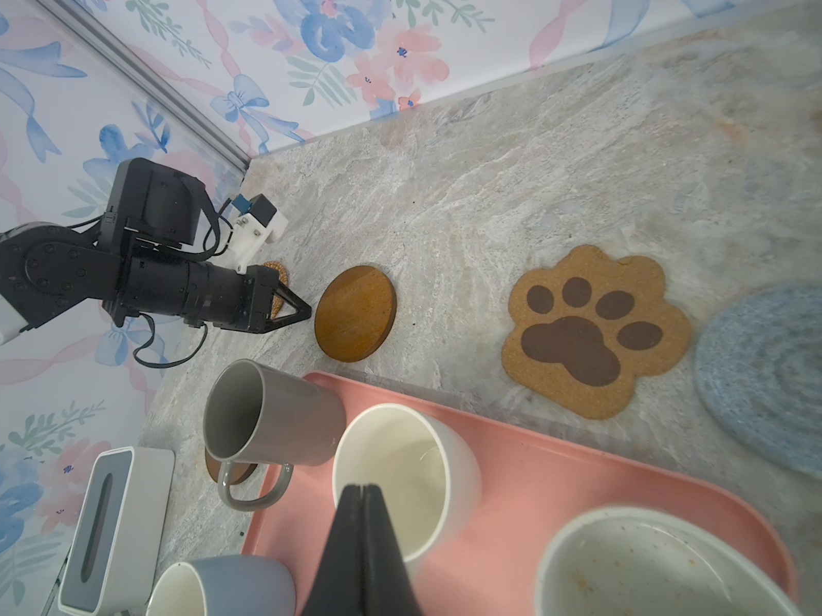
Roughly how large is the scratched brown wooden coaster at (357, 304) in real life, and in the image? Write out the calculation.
Physical span ≈ 10.7 cm
Edge pixels: (333, 358), (378, 269)
Span in the image = √((378 - 333)² + (358 - 269)²) = 100 px
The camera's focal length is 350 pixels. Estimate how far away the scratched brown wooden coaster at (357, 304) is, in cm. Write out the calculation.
Distance from the camera = focal length · physical span / span in the image = 350 · 10.7 / 100 = 37.4 cm
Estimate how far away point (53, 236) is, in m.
0.26
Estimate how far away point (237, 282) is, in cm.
36.7
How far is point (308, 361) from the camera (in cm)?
42.7
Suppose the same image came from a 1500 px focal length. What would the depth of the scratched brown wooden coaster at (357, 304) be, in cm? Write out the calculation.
Distance from the camera = focal length · physical span / span in the image = 1500 · 10.7 / 100 = 160.5 cm
